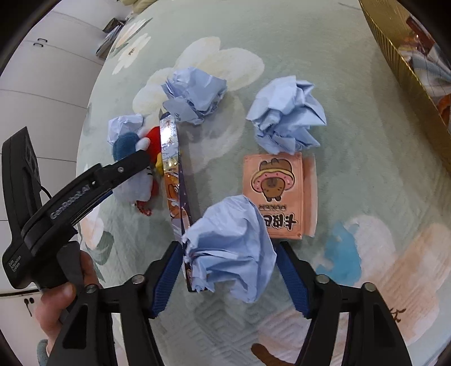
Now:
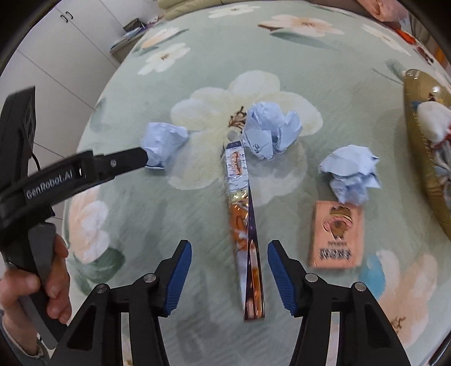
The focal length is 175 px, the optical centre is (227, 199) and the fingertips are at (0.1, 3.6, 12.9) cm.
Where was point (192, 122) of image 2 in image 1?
[146, 107]
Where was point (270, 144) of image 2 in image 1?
[188, 108]
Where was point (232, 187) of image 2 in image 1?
[164, 156]
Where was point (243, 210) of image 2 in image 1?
[174, 178]
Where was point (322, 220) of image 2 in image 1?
[250, 178]
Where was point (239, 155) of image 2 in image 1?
[170, 123]
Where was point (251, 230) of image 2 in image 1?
[182, 197]
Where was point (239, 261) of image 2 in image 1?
[174, 230]
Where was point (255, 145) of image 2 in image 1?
[175, 113]
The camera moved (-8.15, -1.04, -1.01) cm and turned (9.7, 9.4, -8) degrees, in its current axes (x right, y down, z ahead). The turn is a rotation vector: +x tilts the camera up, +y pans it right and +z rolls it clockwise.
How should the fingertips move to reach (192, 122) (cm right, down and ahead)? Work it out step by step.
Match in image 1: (146, 107)
Lens distortion: too large to triangulate
Depth ≈ 20.6 cm
Right of the camera ≈ -4.5 cm
Down from the camera ≈ -10.0 cm
Offset = (right, down, depth) - fingertips = (-4.5, -10.0, 20.6) - (0.1, 3.6, 12.9) = (-4.6, -13.6, 7.7) cm
Between the fingers? no
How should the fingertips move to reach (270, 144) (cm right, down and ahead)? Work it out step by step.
Match in image 1: (188, 108)
Lens distortion: noticeable, but triangulation still works here
Without the rotation = (188, 108) rotated by (-9.7, -9.4, 8) degrees = (172, 134)
Shift in x = 172 - 270 = -98 px
Pixels from centre = 172 - 227 = -55 px
Depth = (focal length * move right - pixels from centre * move ahead) / shift = (175 * (-8.15) - (-55) * (-1.01)) / (-98) = (-1426.25 - 55.55) / (-98) = -1481.8 / (-98) = 15.1 cm
Right of the camera ≈ 4.0 cm
Down from the camera ≈ -5.2 cm
Offset = (right, down, depth) - fingertips = (4.0, -5.2, 15.1) - (0.1, 3.6, 12.9) = (3.9, -8.8, 2.2) cm
Between the fingers? no
